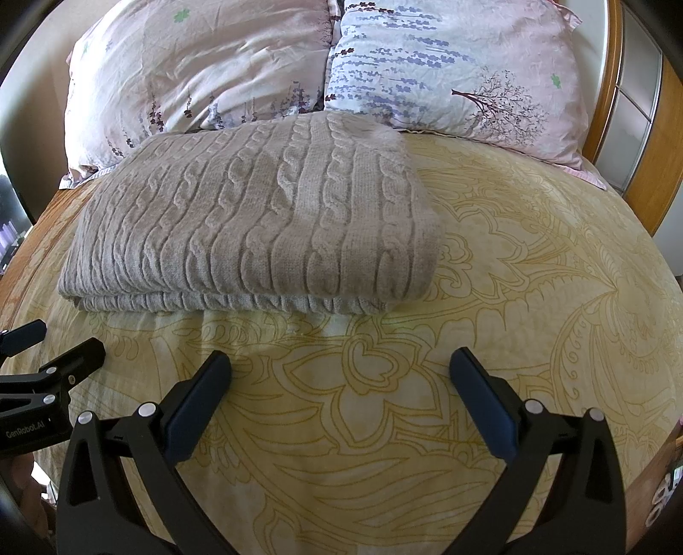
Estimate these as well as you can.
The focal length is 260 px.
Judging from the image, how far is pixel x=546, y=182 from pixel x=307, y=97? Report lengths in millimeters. 321 millimeters or so.
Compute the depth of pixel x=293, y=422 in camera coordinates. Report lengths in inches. I'd say 3.7 inches.
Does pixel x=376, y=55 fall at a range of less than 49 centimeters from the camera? yes
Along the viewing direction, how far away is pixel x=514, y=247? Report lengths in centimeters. Roughly 16.0 centimeters.
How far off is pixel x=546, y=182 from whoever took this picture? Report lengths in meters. That's 0.234 meters.
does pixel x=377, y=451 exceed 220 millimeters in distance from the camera no
